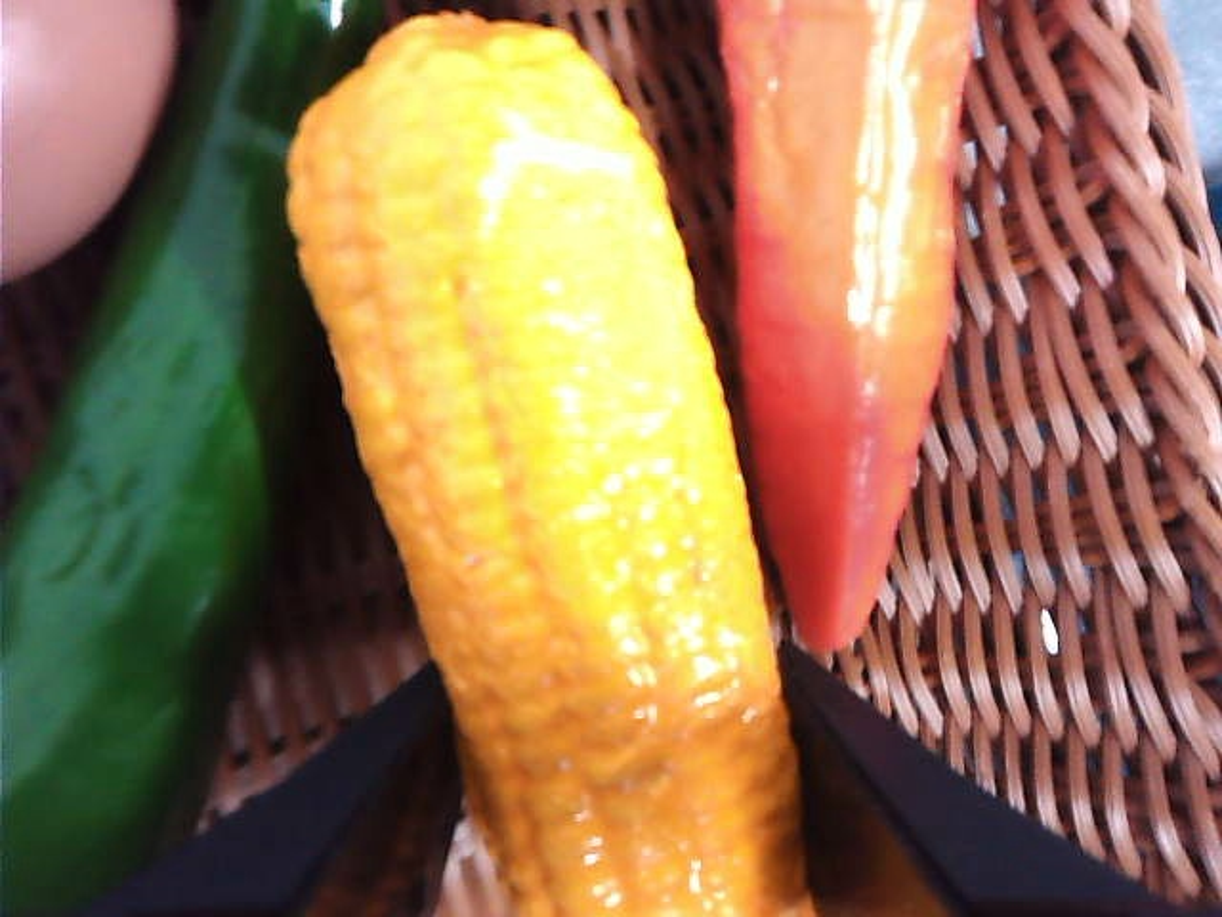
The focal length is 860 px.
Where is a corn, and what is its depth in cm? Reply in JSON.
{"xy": [493, 266], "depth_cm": 8.6}
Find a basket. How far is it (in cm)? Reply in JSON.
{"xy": [1041, 640], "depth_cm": 13.6}
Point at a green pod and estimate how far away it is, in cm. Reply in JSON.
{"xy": [138, 533], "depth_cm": 10.5}
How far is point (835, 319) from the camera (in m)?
0.115
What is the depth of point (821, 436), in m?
0.120
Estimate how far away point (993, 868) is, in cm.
7.0
